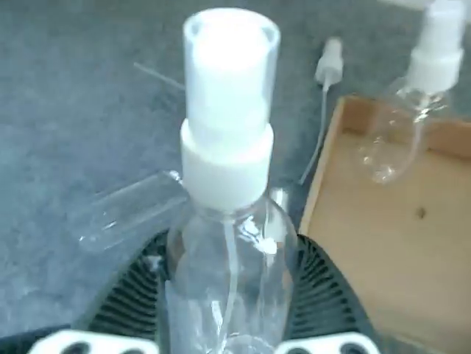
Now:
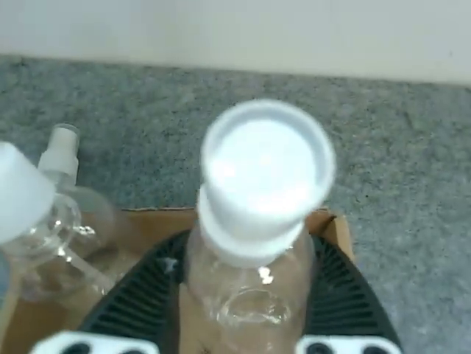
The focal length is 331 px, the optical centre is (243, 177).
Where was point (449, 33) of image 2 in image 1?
out of view
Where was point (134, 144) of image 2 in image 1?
[381, 64]
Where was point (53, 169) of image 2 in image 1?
[332, 67]
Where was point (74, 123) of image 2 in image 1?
[335, 38]
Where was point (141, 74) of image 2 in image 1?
[390, 9]
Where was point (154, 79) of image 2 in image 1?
[401, 15]
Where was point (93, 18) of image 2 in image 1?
out of view
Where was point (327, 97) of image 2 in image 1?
out of view
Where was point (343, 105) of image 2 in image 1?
out of view
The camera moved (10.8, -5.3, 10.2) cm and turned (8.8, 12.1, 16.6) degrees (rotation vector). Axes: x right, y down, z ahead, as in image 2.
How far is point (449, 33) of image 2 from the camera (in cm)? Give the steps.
In image 1: out of view, so can't triangulate
Depth ≈ 22.2 cm
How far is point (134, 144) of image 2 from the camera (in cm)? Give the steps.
In image 1: (381, 64)
Lens distortion: small
Without the rotation = (381, 64) rotated by (-8.8, -12.1, -16.6) degrees = (274, 101)
Parallax in x = 274 - 134 = 140 px
Pixels from centre = 274 - 243 = 31 px
Depth = (focal length · move right - pixels from centre · move ahead) / parallax = (331 · 10.8 - 31 · 10.2) / 140 = (3574.8 - 316.2) / 140 = 3258.6 / 140 = 23.3 cm
